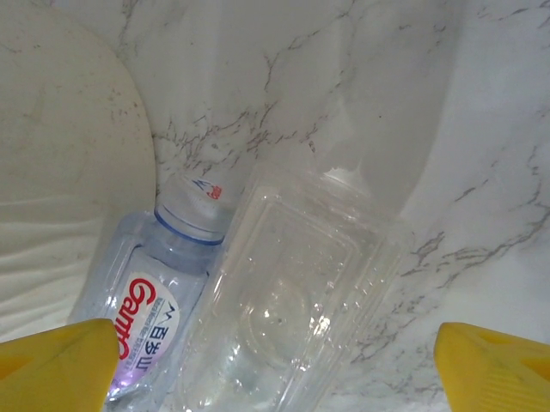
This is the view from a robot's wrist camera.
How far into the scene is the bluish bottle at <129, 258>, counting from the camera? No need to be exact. About 14 centimeters.
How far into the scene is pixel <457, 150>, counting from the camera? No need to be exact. About 14 centimeters.
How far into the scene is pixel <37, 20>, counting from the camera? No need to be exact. About 15 centimeters.
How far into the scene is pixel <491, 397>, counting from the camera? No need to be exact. About 7 centimeters.
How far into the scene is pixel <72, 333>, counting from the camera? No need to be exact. About 8 centimeters.
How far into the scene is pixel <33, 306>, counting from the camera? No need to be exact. About 14 centimeters.
